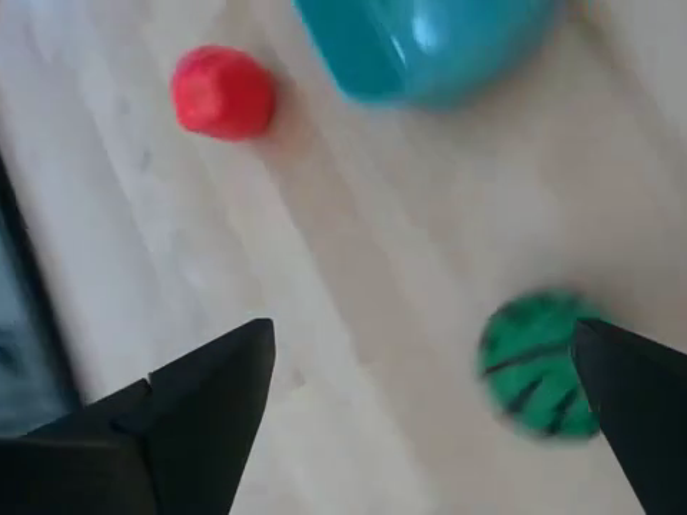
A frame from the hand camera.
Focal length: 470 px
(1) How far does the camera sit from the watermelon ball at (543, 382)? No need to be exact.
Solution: 160 millimeters
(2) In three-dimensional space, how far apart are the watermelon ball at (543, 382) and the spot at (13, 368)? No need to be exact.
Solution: 581 millimeters
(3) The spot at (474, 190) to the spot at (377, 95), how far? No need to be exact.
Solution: 69 millimeters
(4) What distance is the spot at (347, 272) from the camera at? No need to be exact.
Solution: 275 millimeters
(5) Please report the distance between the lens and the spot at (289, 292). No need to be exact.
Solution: 301 millimeters
